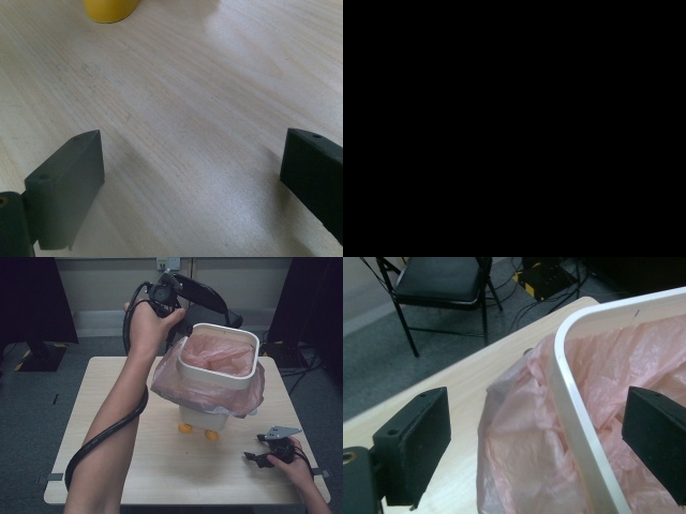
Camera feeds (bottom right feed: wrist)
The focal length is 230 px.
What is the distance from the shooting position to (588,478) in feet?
0.42

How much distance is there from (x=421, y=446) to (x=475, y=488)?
38.0cm

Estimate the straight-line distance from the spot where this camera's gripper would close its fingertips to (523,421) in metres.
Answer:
0.06

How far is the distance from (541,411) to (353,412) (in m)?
1.34

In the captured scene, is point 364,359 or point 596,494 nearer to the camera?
point 596,494

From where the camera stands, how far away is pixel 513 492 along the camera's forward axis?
0.20 metres

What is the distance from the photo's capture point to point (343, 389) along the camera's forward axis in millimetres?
1255

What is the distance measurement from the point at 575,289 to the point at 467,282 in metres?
0.85

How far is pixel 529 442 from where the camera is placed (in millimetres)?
172

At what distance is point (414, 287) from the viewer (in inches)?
39.56

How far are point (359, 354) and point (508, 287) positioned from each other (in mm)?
1032

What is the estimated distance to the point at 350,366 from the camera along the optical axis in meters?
1.32

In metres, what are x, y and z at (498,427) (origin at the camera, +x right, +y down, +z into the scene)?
(-0.013, 0.036, 0.199)

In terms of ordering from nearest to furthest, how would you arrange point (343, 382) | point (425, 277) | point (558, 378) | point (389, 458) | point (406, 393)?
point (389, 458), point (558, 378), point (406, 393), point (425, 277), point (343, 382)

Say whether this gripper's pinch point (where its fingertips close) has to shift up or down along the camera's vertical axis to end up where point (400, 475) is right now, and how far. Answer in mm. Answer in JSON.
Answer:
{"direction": "down", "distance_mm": 17}

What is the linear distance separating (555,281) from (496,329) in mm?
531

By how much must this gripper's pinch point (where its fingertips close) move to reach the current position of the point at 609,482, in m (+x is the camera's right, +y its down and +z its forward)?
(0.036, 0.039, -0.003)

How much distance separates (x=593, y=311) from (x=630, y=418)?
104mm

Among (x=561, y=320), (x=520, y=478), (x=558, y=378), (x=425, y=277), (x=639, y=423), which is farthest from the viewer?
(x=425, y=277)

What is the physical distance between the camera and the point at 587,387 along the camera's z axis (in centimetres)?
19.9

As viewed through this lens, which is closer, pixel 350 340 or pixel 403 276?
pixel 403 276

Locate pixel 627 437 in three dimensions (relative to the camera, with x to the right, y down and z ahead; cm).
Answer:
(4.6, 2.1, 9.5)

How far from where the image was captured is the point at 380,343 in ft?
4.58

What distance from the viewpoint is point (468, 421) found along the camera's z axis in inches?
18.57

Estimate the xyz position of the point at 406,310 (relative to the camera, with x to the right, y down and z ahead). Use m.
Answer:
(-0.705, -0.495, 1.515)

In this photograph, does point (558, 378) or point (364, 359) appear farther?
point (364, 359)

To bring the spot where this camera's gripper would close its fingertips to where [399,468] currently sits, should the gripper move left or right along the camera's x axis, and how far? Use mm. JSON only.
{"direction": "left", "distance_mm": 41}
